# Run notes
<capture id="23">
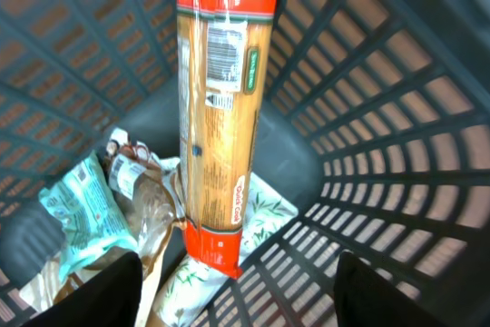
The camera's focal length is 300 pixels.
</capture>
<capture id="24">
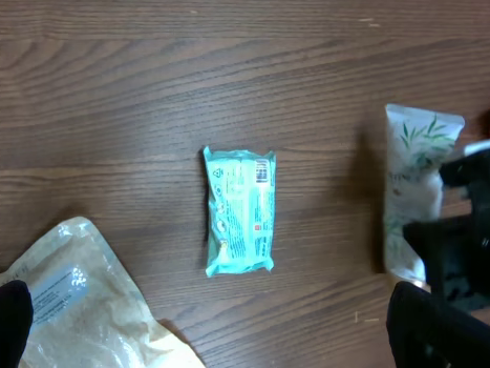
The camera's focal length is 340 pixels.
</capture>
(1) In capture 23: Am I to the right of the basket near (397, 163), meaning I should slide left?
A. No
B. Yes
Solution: A
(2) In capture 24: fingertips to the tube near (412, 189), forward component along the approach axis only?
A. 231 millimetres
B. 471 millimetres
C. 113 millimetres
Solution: A
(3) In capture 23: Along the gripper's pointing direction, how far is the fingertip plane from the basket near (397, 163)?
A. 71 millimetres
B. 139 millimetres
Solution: B
